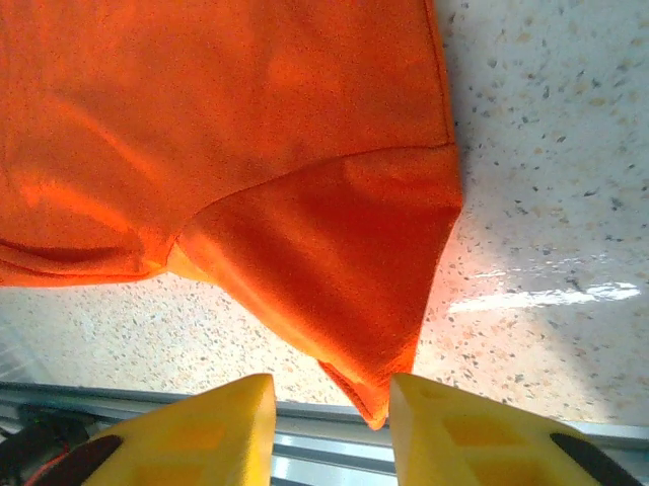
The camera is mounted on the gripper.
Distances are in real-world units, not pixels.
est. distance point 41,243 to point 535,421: 390 mm
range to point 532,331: 154 mm
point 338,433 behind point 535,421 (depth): 162 mm
